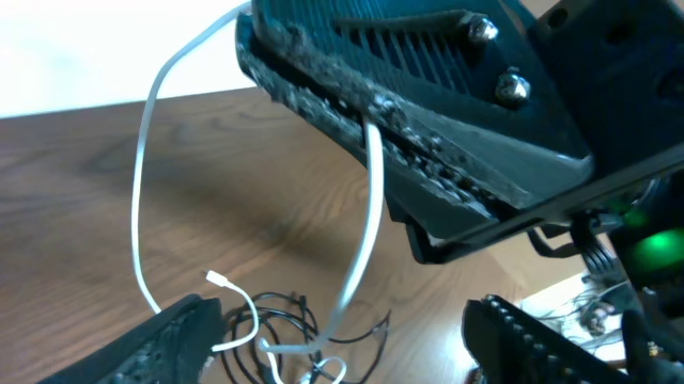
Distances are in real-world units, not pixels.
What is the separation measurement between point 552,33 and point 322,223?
0.569 m

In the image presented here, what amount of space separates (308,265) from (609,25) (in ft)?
1.749

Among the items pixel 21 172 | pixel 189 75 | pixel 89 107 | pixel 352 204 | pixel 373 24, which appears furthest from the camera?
pixel 352 204

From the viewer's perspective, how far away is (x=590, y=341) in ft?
8.736

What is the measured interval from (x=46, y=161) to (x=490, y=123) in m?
0.553

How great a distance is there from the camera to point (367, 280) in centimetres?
63.2

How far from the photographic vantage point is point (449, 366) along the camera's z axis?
619 millimetres

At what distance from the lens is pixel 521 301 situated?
0.886m

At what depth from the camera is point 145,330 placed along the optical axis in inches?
2.79

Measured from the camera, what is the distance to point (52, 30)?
40.2 centimetres

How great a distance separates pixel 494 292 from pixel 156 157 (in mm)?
780

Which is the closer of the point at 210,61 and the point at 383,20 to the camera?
the point at 383,20

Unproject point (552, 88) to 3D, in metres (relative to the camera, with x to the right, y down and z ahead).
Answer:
(0.056, -0.028, 0.093)

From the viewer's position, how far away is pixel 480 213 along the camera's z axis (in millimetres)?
92

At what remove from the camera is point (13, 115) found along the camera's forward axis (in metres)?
0.449

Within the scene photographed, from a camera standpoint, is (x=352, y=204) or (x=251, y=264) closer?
(x=251, y=264)

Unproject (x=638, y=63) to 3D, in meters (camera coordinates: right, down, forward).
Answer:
(0.068, -0.030, 0.080)
